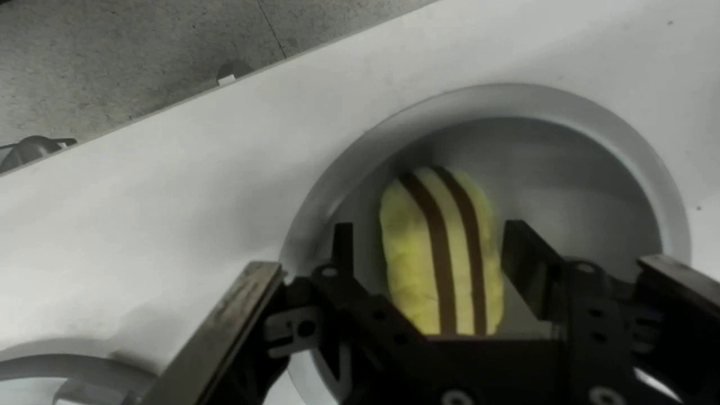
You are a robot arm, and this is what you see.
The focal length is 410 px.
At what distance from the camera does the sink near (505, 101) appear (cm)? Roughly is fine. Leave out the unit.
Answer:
15
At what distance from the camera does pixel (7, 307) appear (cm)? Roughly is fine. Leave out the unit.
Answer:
15
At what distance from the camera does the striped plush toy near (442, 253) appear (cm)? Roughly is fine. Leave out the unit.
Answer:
15
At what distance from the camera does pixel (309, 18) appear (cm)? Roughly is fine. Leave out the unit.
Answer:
57
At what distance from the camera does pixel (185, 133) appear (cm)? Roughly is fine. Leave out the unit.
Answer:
14
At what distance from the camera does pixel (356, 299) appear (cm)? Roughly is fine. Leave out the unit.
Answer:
10
